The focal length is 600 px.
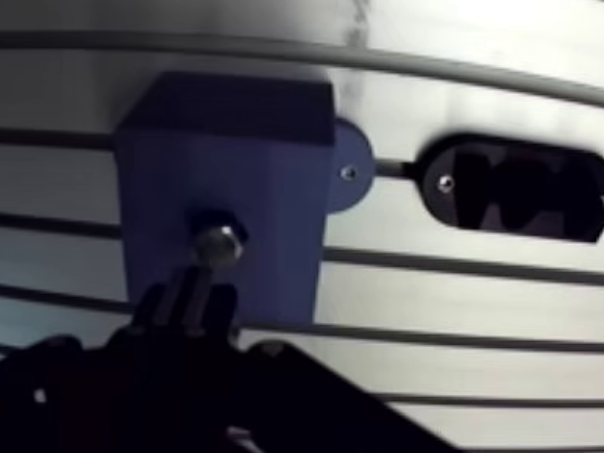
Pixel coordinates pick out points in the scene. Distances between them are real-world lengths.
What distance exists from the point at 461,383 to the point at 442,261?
8.9cm

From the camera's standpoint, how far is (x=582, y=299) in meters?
0.307

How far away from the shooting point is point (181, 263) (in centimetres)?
21.9

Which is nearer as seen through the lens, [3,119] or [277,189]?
[277,189]

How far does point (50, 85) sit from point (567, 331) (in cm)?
30.6

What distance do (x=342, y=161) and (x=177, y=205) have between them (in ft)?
0.280

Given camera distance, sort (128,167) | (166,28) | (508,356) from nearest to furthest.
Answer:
(128,167) → (166,28) → (508,356)

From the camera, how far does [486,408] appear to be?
354 mm

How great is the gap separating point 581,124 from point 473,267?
0.308 feet

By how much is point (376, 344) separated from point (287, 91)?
15.7cm

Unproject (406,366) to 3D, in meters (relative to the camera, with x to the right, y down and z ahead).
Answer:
(0.060, 0.081, 0.337)

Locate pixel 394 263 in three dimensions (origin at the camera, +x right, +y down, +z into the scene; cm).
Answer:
(4.7, 1.9, 30.4)

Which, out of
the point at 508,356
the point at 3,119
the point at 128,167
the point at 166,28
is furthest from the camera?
the point at 508,356

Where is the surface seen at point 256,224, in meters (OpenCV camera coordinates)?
(-0.016, -0.001, 0.210)

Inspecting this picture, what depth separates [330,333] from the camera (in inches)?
12.92

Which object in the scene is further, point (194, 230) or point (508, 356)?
point (508, 356)

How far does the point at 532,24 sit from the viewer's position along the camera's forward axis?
23.3 centimetres

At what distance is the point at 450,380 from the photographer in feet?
1.118

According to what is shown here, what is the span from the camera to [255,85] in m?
0.242

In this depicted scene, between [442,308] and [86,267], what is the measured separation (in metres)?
0.193

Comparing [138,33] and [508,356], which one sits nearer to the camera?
[138,33]

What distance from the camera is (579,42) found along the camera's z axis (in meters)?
0.235

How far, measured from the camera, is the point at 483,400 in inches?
13.93
